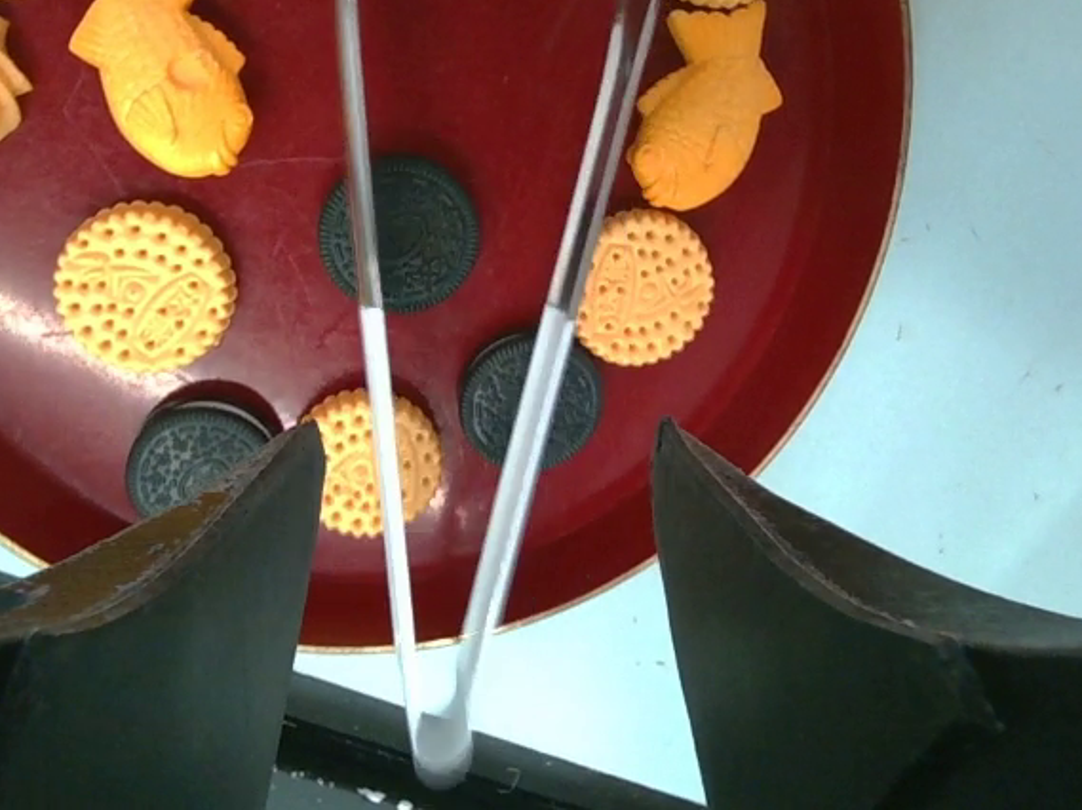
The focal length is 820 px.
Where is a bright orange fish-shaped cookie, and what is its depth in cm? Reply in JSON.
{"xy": [702, 107], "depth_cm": 23.0}
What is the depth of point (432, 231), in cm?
23.3
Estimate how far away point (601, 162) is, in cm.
24.2
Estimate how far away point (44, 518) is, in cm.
24.0
